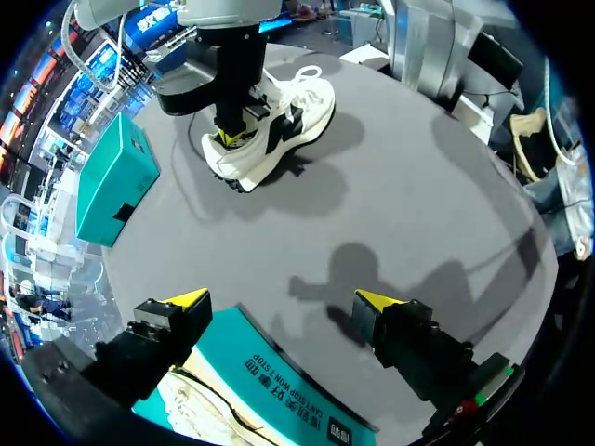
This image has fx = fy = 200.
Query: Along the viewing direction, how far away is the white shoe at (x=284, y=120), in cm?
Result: 28.6 centimeters.
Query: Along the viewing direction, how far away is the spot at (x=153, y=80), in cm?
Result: 268.8 centimeters.
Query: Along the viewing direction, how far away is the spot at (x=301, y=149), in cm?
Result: 35.0 centimeters.
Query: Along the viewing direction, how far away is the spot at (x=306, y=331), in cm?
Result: 26.3 centimeters.
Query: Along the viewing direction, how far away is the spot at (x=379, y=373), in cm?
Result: 21.6 centimeters.
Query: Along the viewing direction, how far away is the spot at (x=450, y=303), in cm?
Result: 21.9 centimeters.
